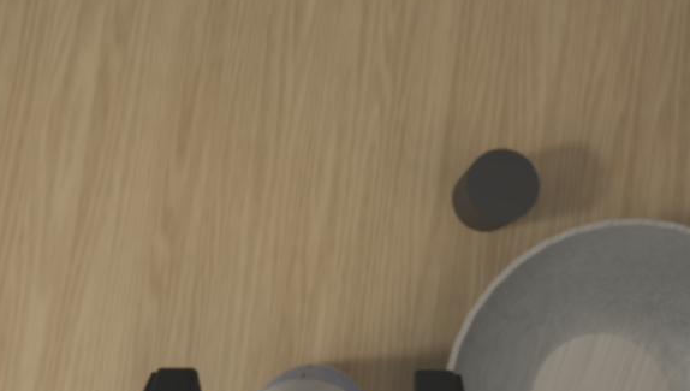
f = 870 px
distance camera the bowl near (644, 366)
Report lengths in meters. It's 0.474 meters away.
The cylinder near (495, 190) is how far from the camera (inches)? That's 17.1 inches.
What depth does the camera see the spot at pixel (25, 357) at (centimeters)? Somewhere near 47.7 centimeters.
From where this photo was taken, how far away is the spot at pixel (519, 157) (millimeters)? Looks like 436 millimeters.
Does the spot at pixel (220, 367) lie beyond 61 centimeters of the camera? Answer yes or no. No.
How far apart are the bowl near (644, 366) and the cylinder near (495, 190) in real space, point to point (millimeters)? roughly 139 millimeters
